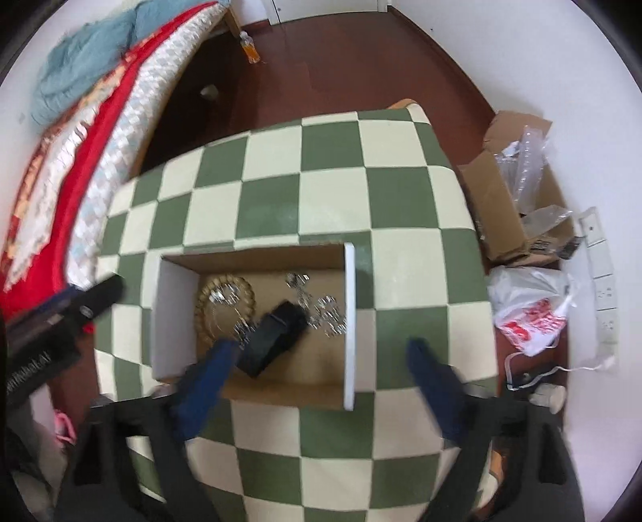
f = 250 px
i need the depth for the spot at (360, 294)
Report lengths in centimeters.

23.2

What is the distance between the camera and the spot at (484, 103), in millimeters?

674

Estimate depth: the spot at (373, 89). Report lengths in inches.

32.6

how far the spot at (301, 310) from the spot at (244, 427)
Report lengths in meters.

0.146

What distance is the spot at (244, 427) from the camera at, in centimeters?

21.9

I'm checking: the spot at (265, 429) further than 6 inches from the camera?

Yes.

